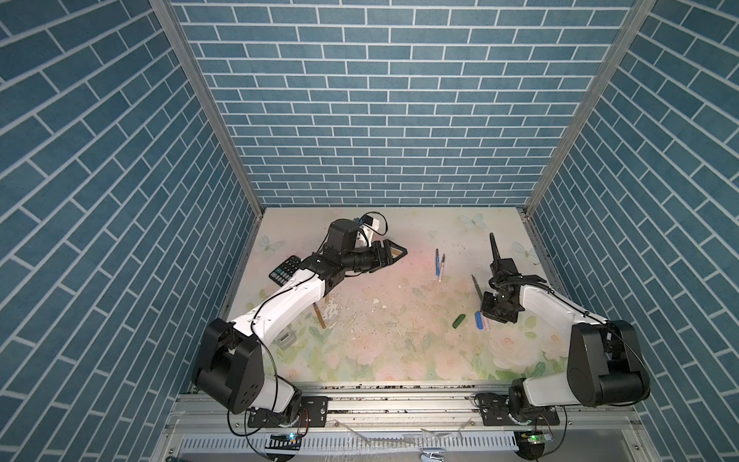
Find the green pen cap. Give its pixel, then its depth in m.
(458, 320), 0.913 m
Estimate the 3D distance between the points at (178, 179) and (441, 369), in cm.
91.6
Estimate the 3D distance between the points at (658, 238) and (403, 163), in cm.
76.6
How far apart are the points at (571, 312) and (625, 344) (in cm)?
8.4
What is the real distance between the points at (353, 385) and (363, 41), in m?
0.966
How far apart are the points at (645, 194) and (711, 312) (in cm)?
29.8
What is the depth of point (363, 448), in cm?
70.6
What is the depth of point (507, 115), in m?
0.950
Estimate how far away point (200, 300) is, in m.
0.872
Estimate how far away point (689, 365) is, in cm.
61.4
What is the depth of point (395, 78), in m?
0.852
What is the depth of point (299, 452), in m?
0.698
